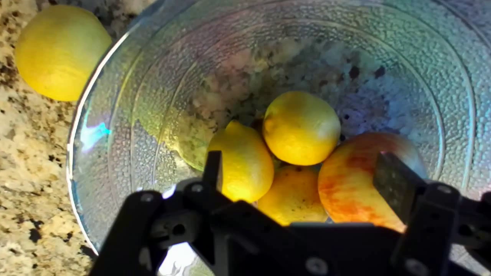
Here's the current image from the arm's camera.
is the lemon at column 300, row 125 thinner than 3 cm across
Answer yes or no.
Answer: No
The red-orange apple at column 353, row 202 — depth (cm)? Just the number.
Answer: 18.8
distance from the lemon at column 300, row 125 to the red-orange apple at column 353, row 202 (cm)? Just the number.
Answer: 6.3
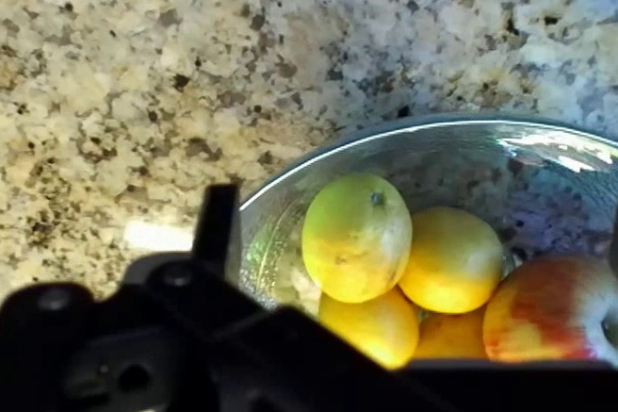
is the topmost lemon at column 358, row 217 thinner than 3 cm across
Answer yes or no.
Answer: No
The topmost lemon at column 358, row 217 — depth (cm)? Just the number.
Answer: 33.6
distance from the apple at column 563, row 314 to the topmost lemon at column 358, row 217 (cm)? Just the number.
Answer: 11.1
